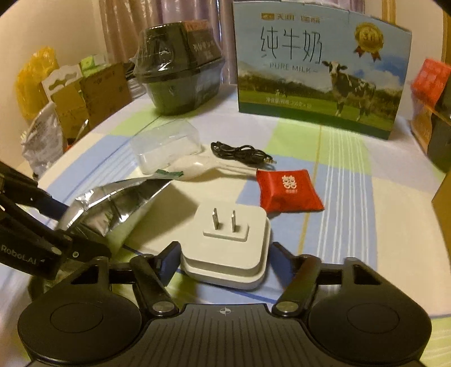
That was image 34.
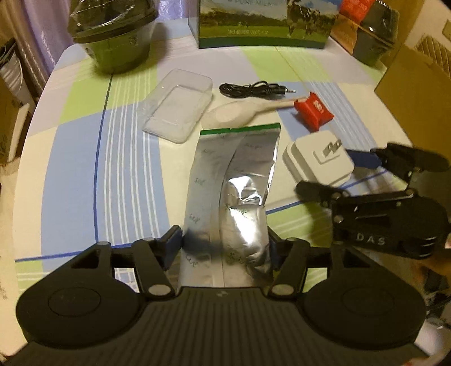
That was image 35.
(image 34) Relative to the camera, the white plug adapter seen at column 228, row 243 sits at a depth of 0.144 m.
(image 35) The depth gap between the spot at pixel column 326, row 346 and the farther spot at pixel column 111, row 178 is 0.158 m.
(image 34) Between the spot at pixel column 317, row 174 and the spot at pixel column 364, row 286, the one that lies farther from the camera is the spot at pixel column 317, row 174.
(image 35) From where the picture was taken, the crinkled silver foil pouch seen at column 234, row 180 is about 0.135 m away.
